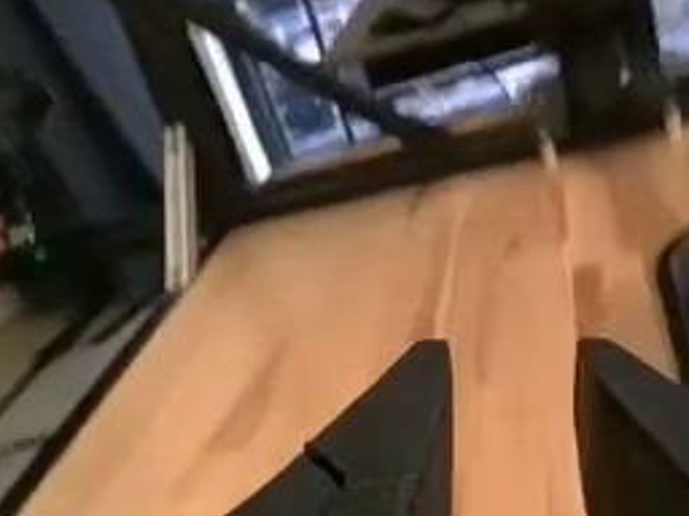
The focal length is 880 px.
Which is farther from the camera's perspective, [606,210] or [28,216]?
[28,216]

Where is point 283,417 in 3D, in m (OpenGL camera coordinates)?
(-0.033, -0.091, -0.506)

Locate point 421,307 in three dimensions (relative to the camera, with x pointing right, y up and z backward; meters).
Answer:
(0.052, -0.032, -0.574)

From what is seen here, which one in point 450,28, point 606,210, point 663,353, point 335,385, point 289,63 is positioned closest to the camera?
point 663,353

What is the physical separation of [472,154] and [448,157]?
0.022 m

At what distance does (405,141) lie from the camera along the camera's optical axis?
78.4cm

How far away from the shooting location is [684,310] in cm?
43.4

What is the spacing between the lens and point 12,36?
2.942 meters

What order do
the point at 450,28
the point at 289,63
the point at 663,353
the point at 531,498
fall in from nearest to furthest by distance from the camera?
1. the point at 531,498
2. the point at 663,353
3. the point at 289,63
4. the point at 450,28

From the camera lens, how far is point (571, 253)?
1.869 feet

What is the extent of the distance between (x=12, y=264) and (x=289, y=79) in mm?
313

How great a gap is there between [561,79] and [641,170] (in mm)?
124

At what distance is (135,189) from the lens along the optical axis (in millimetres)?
3342

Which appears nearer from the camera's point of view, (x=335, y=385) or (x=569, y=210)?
(x=335, y=385)

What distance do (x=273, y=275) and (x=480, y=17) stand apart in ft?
1.812

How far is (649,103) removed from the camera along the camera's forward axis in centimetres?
71.6

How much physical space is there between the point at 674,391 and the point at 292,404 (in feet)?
1.450

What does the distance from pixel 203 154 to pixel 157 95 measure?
0.066 metres

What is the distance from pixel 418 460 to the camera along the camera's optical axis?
72 mm

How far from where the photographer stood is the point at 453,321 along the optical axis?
54.4 cm

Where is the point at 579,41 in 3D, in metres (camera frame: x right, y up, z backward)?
(0.197, 0.181, -0.706)

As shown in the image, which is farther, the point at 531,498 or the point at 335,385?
the point at 335,385

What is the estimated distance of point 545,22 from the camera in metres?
0.705
